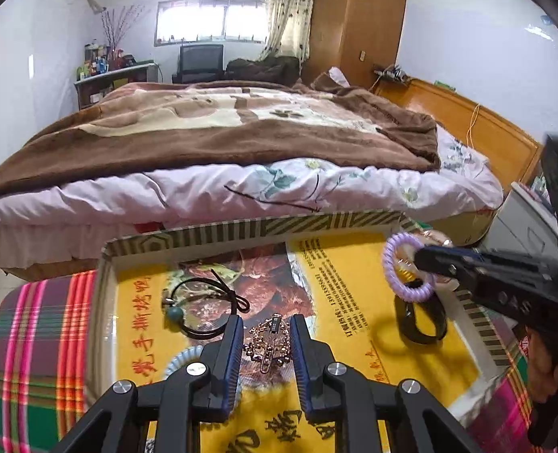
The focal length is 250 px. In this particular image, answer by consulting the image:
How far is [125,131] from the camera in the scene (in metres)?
0.58

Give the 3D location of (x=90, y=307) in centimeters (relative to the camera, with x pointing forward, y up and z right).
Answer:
(12.8, -5.2, -13.1)

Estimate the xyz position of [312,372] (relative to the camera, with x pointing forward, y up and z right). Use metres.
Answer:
(0.070, -0.048, 0.011)

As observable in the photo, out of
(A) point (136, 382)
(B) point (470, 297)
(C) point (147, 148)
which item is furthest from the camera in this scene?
(C) point (147, 148)

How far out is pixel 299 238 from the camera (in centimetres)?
25.2

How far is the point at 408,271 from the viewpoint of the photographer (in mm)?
208

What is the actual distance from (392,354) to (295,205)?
35.3cm

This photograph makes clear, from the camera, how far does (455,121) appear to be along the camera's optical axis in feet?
3.81

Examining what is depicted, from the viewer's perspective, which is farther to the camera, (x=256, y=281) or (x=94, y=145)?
(x=94, y=145)

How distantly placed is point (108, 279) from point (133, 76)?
7.929ft

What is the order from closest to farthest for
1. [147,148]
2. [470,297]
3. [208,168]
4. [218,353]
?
1. [218,353]
2. [470,297]
3. [208,168]
4. [147,148]

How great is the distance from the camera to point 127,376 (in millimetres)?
124

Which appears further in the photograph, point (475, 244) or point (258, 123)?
point (475, 244)

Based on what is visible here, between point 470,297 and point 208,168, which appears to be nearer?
point 470,297

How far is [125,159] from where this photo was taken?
442 mm

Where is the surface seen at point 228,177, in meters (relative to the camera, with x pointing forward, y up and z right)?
(0.456, 0.094, -0.095)

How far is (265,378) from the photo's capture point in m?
0.14

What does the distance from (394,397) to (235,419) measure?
109 mm

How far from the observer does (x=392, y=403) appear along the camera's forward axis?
0.183 ft

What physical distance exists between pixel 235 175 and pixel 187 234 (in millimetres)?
276

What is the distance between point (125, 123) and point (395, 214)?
2.438 feet

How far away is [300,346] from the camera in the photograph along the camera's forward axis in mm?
87

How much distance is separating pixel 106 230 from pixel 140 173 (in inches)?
5.23
